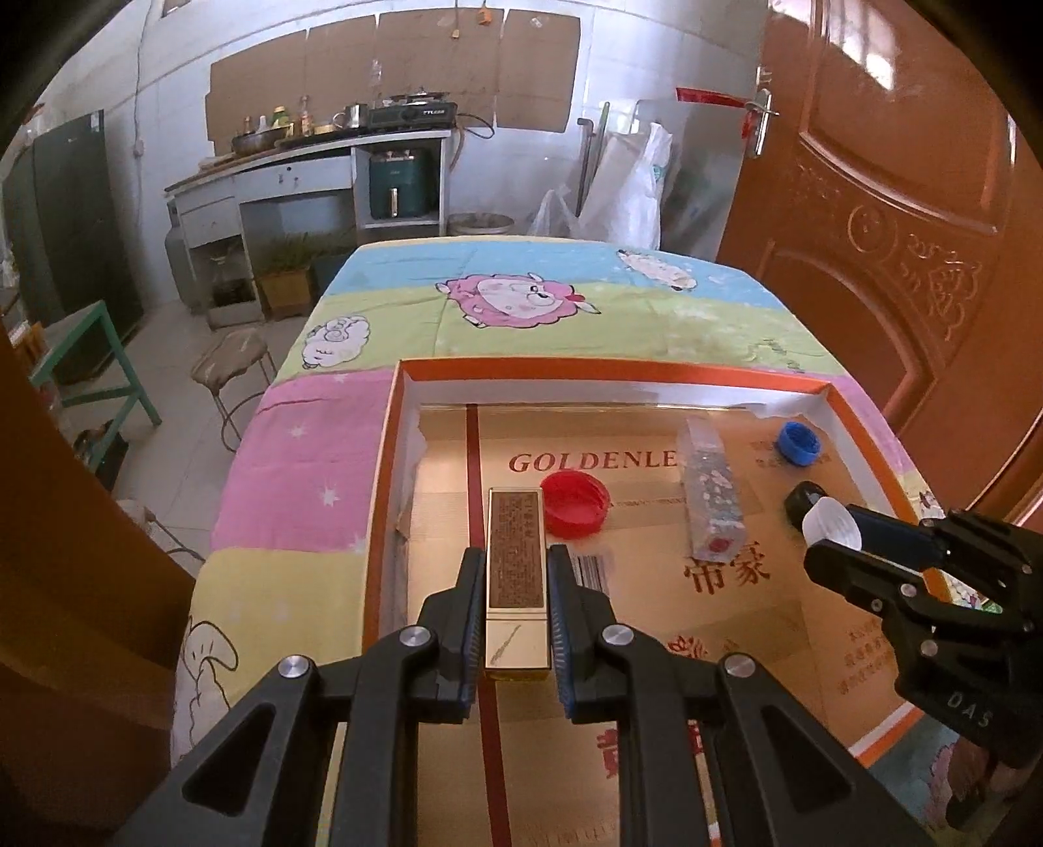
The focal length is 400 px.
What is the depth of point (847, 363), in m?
0.521
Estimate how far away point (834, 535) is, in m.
0.123
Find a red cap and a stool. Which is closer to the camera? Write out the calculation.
Red cap: pixel (575, 502), depth ≈ 17.0 cm
Stool: pixel (229, 363), depth ≈ 83.1 cm
Comparison: 17.0 < 83.1
Closer: red cap
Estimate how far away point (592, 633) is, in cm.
8.2
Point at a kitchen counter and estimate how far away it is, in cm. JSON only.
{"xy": [313, 163], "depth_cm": 98.5}
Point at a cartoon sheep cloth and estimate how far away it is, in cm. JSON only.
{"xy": [515, 300], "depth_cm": 31.6}
